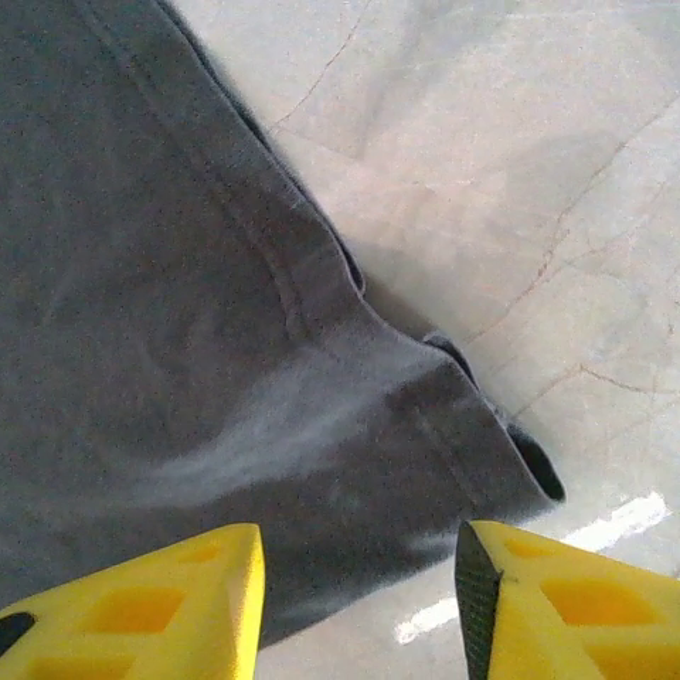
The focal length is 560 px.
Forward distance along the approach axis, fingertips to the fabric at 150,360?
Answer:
95 millimeters.
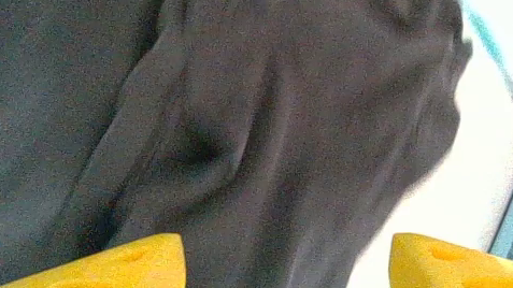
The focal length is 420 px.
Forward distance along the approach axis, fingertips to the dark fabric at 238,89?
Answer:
112 millimeters.
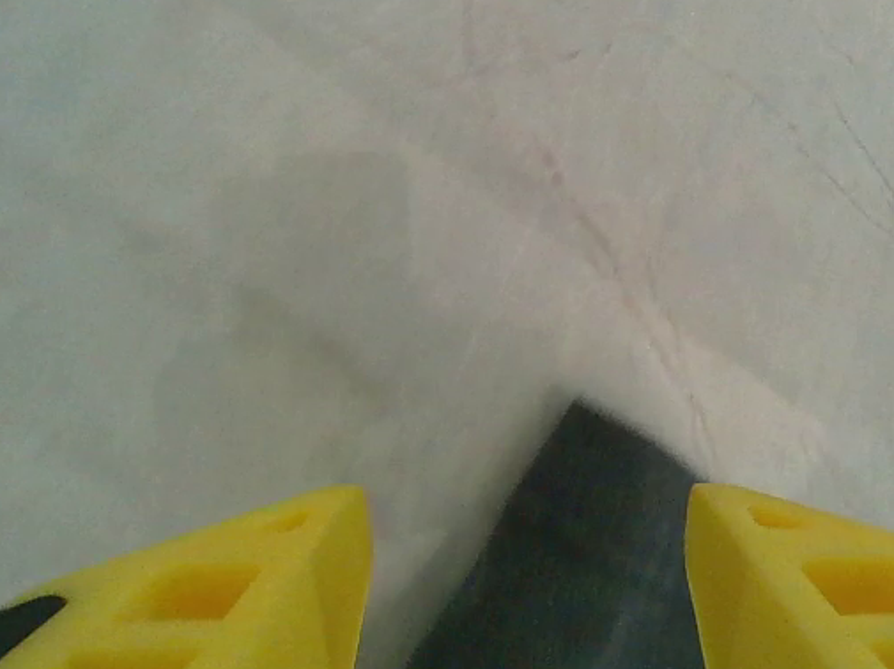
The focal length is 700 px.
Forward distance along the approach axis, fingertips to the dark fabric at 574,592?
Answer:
14 millimeters.
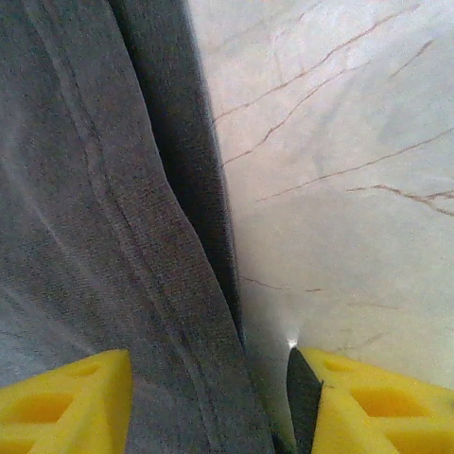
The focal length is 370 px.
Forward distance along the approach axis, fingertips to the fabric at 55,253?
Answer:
34 millimeters.
